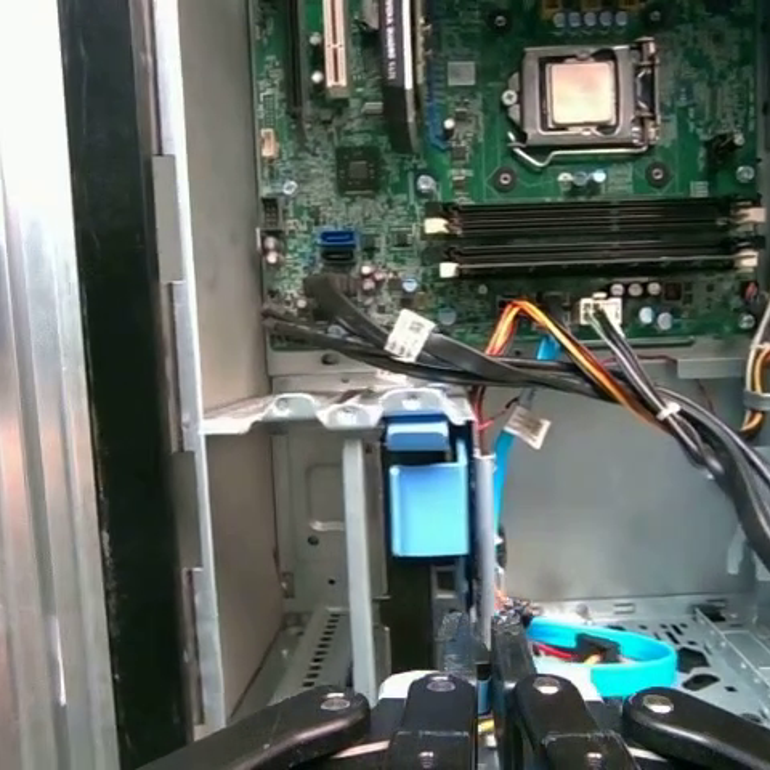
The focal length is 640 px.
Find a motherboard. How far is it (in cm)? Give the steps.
Position in the image: (469, 156)
Edges: (260, 172), (757, 172)
Size in the image = 757 − 260 = 497 px
True size ≈ 24.3 cm
Distance = focal length × true size ÷ size in the image = 640 × 24.3 ÷ 497 = 31.3 cm
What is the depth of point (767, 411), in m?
0.29
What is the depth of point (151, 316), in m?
0.16
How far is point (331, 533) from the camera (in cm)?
33.6
